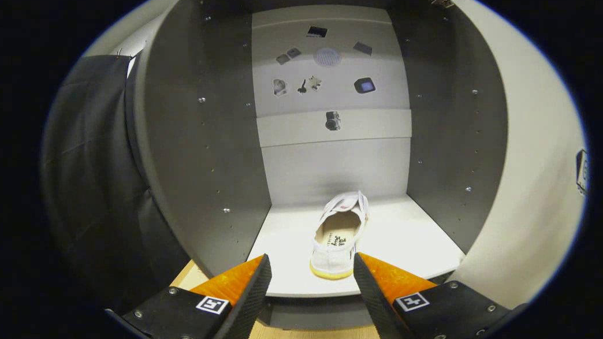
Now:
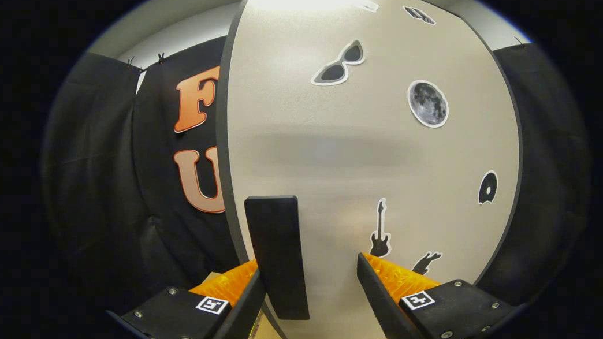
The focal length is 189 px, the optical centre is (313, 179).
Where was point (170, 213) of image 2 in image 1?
hidden
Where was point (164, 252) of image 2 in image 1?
[160, 227]
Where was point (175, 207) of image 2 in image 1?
hidden
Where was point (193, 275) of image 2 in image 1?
hidden
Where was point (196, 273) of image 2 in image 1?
hidden
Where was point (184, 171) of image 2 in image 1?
hidden
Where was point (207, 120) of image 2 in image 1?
hidden
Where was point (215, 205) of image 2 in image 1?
hidden
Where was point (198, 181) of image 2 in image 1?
hidden
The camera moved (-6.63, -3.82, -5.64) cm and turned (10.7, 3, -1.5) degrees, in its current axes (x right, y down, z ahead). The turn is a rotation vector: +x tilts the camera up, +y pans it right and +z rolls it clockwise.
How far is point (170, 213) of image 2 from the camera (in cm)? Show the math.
Same point in image 1: hidden, so can't triangulate
Depth ≈ 62.8 cm
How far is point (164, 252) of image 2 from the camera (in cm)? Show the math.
Same point in image 1: (160, 227)
Lens distortion: too large to triangulate
Depth ≈ 60.8 cm
